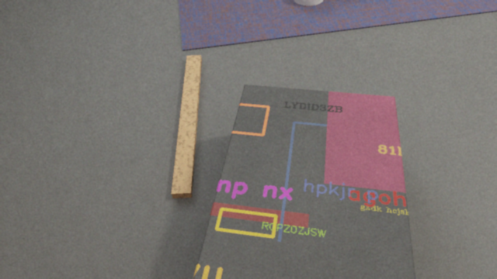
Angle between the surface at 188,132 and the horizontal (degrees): 0
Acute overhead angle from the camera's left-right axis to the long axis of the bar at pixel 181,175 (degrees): 88
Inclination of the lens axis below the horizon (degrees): 49
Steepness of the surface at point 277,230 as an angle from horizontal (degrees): 0
